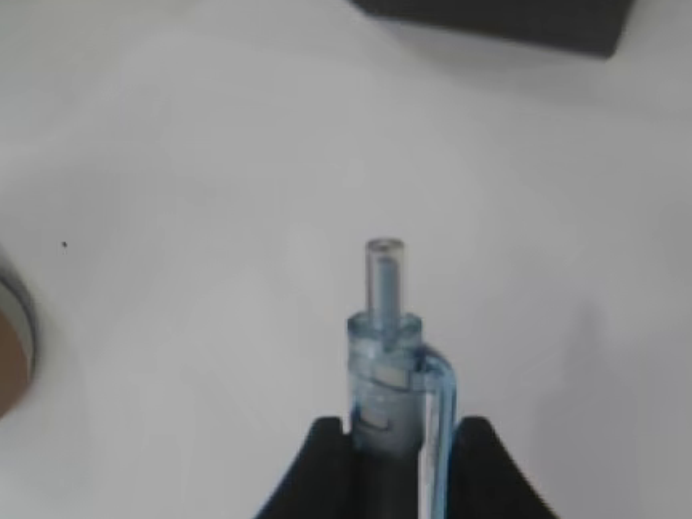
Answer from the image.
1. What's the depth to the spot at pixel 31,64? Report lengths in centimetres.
That's 25.9 centimeters.
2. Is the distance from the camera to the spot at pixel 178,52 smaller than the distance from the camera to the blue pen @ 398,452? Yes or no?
no
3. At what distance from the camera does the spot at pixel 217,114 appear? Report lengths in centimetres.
Around 24.4 centimeters.
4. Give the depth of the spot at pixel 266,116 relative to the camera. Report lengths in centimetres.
About 23.9 centimeters.
